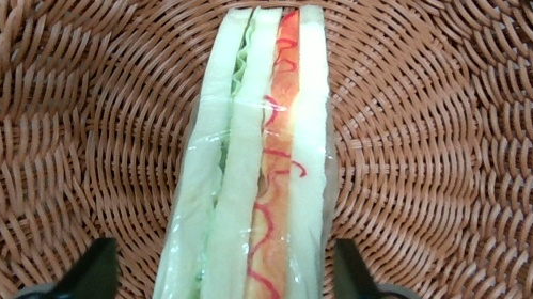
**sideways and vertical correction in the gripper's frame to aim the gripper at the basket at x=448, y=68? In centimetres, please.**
Right: 11.0 centimetres, then up: 6.8 centimetres

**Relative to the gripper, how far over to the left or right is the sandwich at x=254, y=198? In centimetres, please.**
Right: 1.1 centimetres

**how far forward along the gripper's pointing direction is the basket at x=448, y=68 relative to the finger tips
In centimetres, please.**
6.1 centimetres

